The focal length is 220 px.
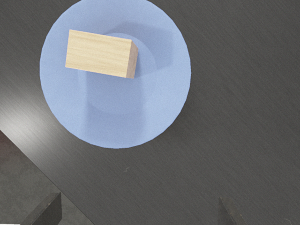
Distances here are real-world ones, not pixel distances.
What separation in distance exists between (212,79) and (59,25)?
0.565 feet

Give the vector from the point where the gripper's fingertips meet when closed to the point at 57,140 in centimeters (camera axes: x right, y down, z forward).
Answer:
(-10.6, -2.3, 13.4)

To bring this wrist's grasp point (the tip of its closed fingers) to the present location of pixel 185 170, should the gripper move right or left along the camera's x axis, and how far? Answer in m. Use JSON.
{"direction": "right", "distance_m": 0.049}

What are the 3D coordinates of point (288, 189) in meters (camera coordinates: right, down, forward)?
(0.159, 0.089, 0.251)

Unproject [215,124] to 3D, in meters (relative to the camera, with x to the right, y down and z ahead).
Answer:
(0.074, 0.014, 0.247)

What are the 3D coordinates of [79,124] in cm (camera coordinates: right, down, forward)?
(-7.8, 1.3, 24.3)

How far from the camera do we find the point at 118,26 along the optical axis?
23.4 centimetres

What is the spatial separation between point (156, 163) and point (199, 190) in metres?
0.061

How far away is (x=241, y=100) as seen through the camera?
0.242 metres

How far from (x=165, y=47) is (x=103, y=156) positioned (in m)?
0.144

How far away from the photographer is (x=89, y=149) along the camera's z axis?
26.2 cm

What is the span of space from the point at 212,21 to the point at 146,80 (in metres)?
0.095

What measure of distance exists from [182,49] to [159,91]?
50 millimetres

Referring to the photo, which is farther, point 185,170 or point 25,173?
point 25,173

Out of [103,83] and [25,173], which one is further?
[25,173]

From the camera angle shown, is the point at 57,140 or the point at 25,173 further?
the point at 25,173

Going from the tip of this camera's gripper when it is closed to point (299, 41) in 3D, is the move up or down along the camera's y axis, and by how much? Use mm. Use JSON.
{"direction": "up", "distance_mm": 131}

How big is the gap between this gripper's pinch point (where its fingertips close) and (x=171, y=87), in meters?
0.135

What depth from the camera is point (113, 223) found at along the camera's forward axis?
0.894ft

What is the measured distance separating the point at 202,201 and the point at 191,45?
18.2 cm

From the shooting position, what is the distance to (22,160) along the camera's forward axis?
945 mm

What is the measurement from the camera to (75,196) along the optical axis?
0.272 metres

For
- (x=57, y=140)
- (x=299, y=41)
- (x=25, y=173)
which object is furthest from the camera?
(x=25, y=173)

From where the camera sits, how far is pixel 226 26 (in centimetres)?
23.3

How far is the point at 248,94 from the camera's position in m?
0.240

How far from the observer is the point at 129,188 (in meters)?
0.265

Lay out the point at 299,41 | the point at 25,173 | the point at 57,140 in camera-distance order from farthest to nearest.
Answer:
the point at 25,173
the point at 57,140
the point at 299,41
